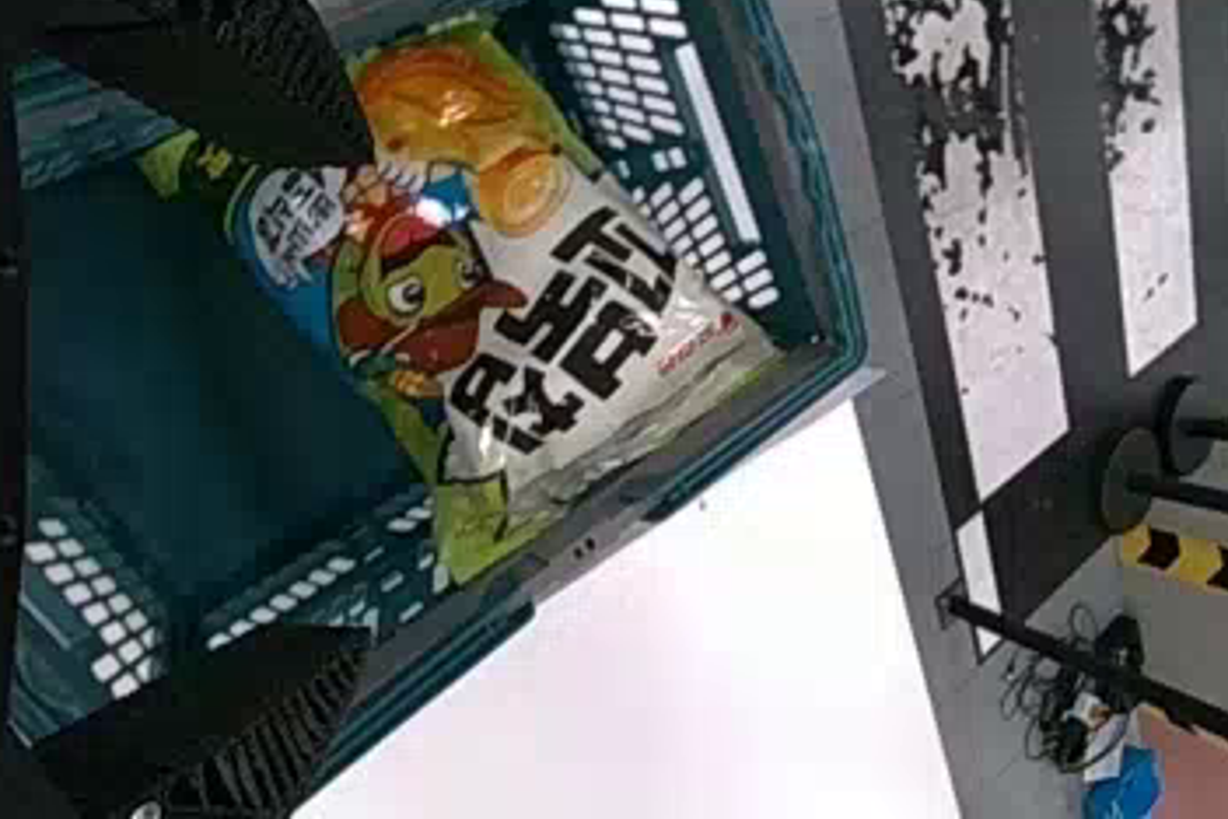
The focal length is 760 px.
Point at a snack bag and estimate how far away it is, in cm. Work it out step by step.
Location: (467, 267)
Edge pixels: (333, 355), (594, 155)
Size in pixels = sqrt((594 - 333)**2 + (355 - 155)**2) = 329 px
Actual size ~ 13.5 cm
Distance from the camera = focal length * actual size / size in pixels = 760 * 13.5 / 329 = 31.2 cm
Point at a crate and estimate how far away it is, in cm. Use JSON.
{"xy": [232, 512], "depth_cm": 34.5}
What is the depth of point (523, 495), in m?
0.284
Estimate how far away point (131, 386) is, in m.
0.320
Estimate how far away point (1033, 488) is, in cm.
204.7
